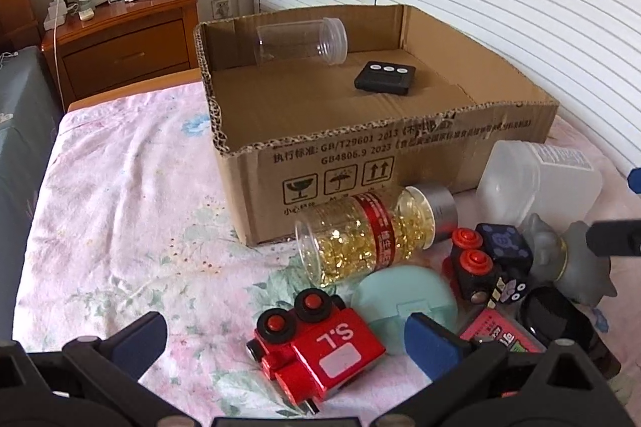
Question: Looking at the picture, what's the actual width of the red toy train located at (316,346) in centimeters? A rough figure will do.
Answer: The red toy train located at (316,346) is approximately 5 centimeters in width.

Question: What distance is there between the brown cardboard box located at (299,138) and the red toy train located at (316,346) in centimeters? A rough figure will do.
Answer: The segment joining the brown cardboard box located at (299,138) and the red toy train located at (316,346) has a length of 10 centimeters.

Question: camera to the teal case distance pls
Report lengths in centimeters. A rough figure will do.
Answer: The teal case is at a depth of 19 centimeters.

